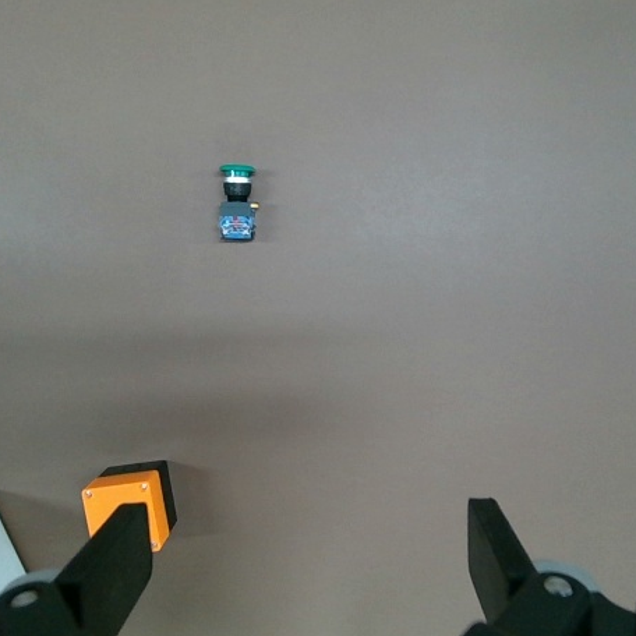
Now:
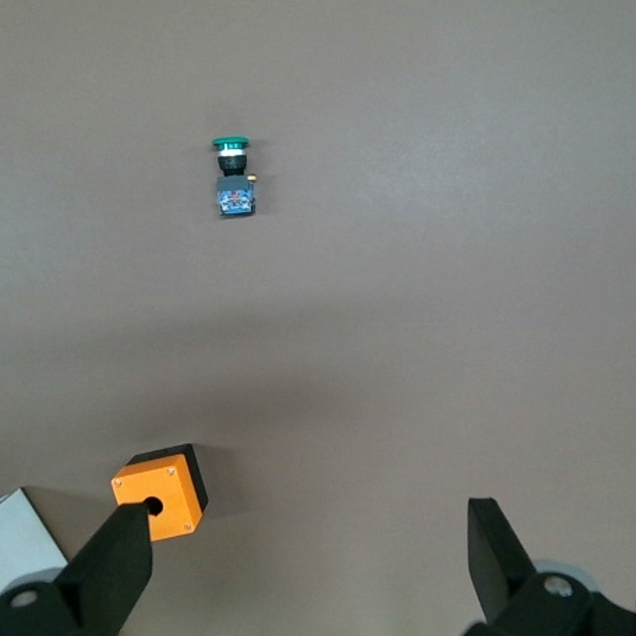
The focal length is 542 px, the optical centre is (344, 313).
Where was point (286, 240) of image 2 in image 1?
[282, 269]
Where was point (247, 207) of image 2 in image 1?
[247, 233]
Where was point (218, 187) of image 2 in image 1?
[220, 211]
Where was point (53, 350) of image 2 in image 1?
[38, 355]
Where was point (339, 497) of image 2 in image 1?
[308, 527]
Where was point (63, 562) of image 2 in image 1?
[21, 571]
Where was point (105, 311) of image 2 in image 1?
[95, 321]
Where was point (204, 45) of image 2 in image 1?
[222, 75]
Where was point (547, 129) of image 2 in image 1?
[541, 188]
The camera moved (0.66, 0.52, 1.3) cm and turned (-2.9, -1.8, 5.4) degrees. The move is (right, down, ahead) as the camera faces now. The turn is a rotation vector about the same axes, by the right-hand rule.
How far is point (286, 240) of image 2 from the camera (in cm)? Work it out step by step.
In image 1: (282, 269)
Lens distortion: small
Corrected for the turn = (282, 269) rotated by (2.9, 1.8, -5.4) degrees = (294, 247)
Parallax in x = 294 - 286 = 8 px, too small to triangulate
Depth ≈ 58.9 cm
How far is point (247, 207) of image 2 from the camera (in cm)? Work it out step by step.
In image 1: (247, 233)
Lens distortion: small
Corrected for the turn = (247, 233) rotated by (2.9, 1.8, -5.4) degrees = (255, 214)
Parallax in x = 255 - 247 = 8 px, too small to triangulate
Depth ≈ 55.9 cm
